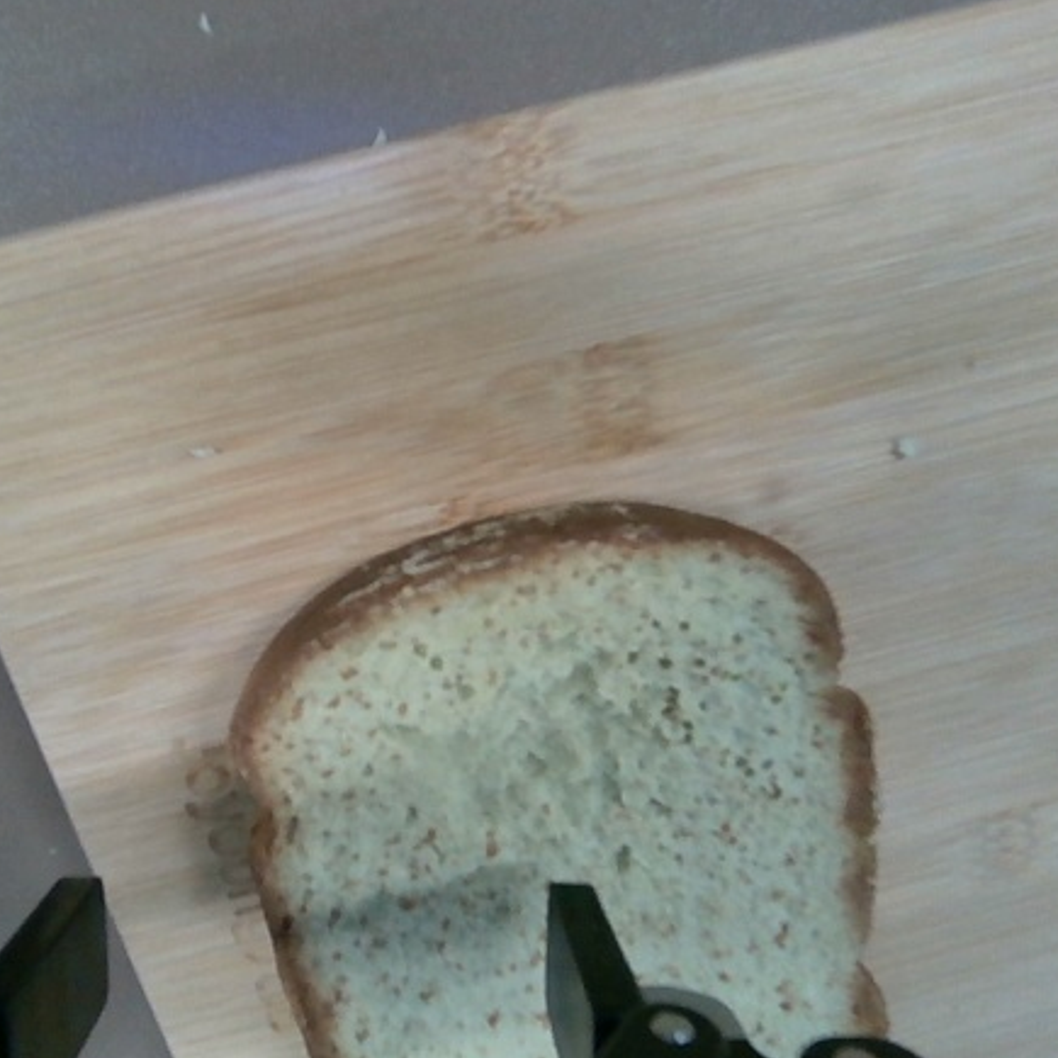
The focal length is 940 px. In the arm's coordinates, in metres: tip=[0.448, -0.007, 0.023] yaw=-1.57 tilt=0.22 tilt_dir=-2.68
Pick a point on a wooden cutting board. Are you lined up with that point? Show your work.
Wooden cutting board: pixel (791, 295)
Spot straight below the gripper: (332, 915)
Error right in the image ~ 0.077 m
Error up in the image ~ 0.103 m
Image right, in the arm's axes = (cos(yaw), sin(yaw)) = (cos(-1.57), sin(-1.57)) = (0.001, -1.000)
Image up, in the arm's axes = (-sin(yaw), cos(yaw)) = (1.000, 0.001)
Move = error right * image right + error up * image up = 0.077 * (0.001, -1.000) + 0.103 * (1.000, 0.001) = (0.103, -0.077) m
New position = tip + move = (0.448, -0.007) + (0.103, -0.077) = (0.551, -0.084) m
Distance to move = sqrt(0.103**2 + (-0.077)**2) = 0.129 m
Lined up (within 0.02 m)? 0.129 >= 0.02, so no
